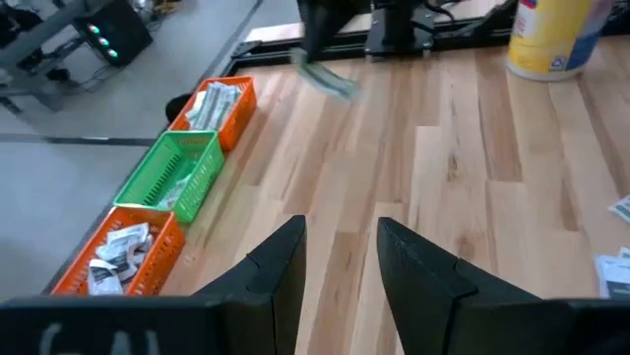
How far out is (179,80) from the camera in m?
2.623

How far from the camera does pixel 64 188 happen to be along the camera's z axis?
207.5 centimetres

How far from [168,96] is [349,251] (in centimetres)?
255.0

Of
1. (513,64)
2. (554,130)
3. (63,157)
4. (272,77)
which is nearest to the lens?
(554,130)

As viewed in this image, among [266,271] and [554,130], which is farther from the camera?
[554,130]

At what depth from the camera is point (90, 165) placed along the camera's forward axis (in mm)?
2174

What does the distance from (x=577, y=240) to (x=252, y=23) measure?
10.412 ft

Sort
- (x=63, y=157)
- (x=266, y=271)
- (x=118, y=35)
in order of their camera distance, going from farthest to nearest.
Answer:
(x=118, y=35) > (x=63, y=157) > (x=266, y=271)

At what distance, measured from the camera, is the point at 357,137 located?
0.503m

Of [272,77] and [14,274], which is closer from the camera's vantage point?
[272,77]

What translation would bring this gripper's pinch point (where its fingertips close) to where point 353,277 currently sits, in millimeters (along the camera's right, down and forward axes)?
(32, 92, 254)

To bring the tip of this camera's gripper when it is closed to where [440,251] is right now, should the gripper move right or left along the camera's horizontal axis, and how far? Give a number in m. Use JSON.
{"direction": "right", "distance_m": 0.021}

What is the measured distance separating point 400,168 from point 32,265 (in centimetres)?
212.5

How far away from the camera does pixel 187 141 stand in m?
0.536

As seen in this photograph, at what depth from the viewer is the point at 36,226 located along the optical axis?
1.903m

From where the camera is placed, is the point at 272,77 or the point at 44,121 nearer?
the point at 272,77

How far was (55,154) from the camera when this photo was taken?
2.367 metres

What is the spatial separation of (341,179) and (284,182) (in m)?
0.085

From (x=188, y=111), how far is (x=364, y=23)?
43.3 centimetres

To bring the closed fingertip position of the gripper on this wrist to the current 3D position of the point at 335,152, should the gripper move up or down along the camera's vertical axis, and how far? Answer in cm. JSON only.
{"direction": "up", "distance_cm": 6.2}

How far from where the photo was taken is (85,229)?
178.0 centimetres

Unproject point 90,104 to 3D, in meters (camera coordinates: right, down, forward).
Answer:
(-1.989, -0.667, 2.767)

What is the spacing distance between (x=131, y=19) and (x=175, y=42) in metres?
0.457

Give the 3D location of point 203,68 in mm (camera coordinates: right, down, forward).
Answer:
(-947, -929, 2645)

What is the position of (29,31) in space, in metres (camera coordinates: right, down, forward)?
(-2.459, -1.272, 2.701)

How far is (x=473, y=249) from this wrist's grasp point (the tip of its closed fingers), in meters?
0.295

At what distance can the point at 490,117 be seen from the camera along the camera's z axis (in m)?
0.460
